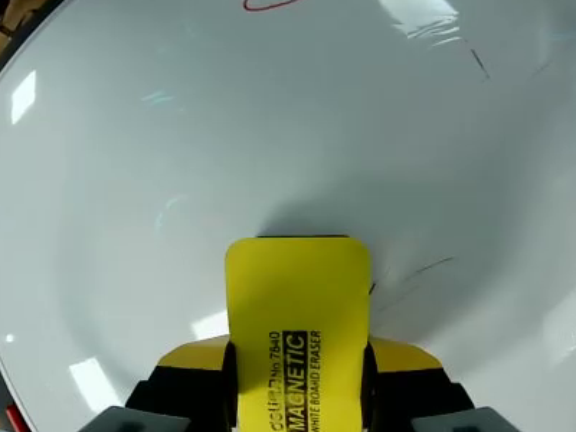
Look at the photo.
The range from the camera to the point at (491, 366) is 11 centimetres.
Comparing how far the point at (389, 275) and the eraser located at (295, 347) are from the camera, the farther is the point at (389, 275).
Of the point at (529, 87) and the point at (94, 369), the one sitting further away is the point at (94, 369).
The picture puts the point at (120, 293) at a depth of 14 centimetres.
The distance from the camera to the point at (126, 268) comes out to 14 centimetres.
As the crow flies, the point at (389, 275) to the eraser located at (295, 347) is 5 centimetres.
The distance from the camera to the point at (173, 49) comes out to 14 centimetres.
